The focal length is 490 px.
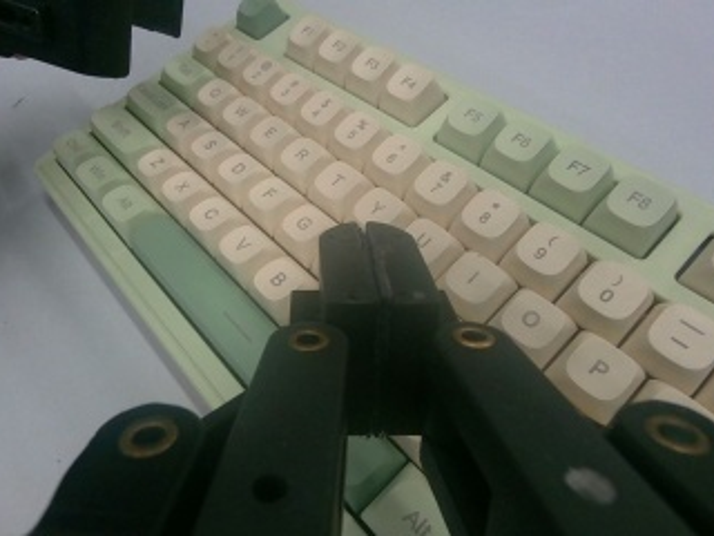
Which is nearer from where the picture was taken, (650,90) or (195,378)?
(195,378)

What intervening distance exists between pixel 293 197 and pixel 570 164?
8.6 centimetres

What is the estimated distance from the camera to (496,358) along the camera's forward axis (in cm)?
7.0

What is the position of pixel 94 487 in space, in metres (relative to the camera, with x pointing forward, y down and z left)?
(0.048, 0.023, 0.027)

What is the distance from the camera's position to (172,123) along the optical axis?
7.44 inches

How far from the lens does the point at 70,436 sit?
0.156 m

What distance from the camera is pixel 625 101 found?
0.213 meters

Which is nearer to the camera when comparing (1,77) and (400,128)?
(400,128)

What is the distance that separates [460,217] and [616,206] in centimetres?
4.2

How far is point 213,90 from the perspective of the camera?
19.6cm

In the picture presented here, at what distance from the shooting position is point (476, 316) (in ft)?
0.439

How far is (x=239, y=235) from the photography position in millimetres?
156

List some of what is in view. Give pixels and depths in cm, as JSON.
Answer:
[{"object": "keyboard", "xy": [570, 195], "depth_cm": 14.4}]

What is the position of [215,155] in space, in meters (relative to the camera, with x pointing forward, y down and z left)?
(0.177, -0.042, 0.053)

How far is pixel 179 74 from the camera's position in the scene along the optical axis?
204mm

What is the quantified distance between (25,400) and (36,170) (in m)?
0.096

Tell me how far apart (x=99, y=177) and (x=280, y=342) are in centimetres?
14.6

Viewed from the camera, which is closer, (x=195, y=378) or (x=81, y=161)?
(x=195, y=378)
